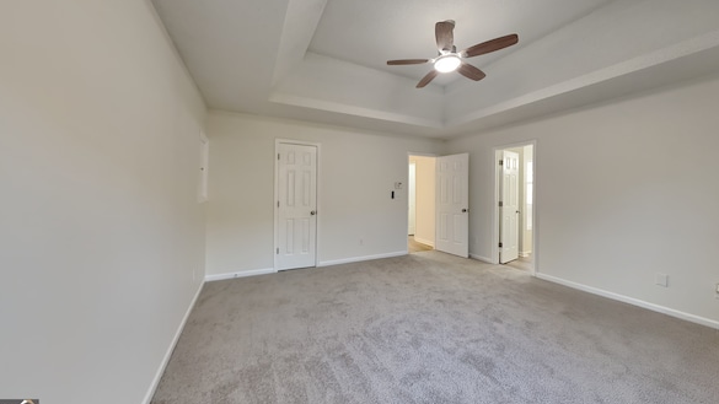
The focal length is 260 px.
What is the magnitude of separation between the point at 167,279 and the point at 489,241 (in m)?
4.56

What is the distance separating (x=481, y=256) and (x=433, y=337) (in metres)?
2.96

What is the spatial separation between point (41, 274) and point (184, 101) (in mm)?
2063

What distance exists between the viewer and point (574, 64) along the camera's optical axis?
2.70 m

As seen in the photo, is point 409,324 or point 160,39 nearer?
point 160,39

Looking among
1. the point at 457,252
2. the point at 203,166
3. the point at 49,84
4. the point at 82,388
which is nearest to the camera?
the point at 49,84

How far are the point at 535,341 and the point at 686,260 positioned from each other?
1.95 meters

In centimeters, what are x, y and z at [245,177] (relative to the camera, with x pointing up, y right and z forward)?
(36, -165, 379)

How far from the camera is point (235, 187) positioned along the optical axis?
3.74 m

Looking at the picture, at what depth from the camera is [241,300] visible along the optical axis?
298 centimetres

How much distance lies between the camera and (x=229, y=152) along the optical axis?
3.71 m

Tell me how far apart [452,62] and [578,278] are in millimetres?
3189

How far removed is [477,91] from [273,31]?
3051mm

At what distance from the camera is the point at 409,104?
410 centimetres

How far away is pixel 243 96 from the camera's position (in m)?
3.14

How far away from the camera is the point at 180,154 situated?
2.24m

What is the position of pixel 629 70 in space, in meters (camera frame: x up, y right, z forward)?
(1.24, 2.55, 2.34)

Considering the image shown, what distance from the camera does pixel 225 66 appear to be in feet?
8.03

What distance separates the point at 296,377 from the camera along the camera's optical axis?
5.79ft

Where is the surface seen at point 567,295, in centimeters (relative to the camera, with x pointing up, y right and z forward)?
(-114, 255, 310)

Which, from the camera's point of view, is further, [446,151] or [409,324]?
[446,151]

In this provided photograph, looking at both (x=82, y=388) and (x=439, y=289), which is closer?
(x=82, y=388)

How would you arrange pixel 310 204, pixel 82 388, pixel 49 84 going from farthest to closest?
pixel 310 204, pixel 82 388, pixel 49 84
